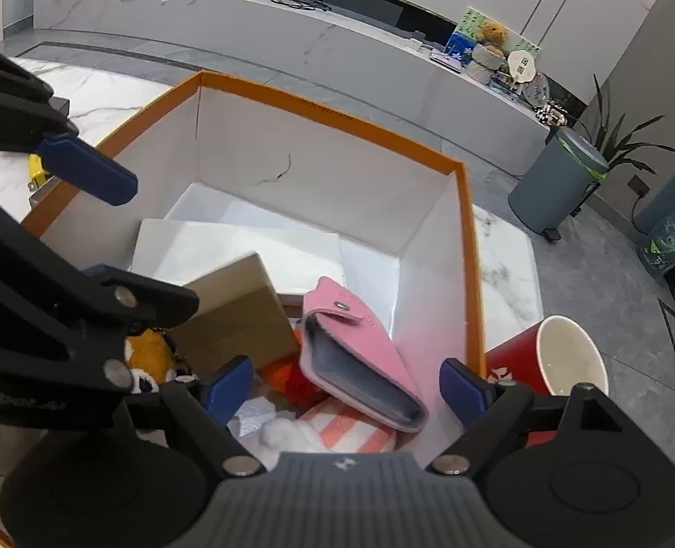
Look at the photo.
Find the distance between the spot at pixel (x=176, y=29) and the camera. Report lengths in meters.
Roughly 1.30 m.

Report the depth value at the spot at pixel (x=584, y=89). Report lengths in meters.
Roughly 1.25 m.

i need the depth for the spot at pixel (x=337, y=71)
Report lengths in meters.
Roughly 1.35 m.

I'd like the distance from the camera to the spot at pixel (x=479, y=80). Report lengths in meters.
Roughly 1.29 m.

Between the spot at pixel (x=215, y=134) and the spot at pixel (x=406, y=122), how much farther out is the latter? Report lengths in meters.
Roughly 1.18 m.

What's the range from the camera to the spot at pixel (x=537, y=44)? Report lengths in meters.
Roughly 1.19 m.

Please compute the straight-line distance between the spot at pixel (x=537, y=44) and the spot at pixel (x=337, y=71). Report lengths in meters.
Roughly 0.94 m.

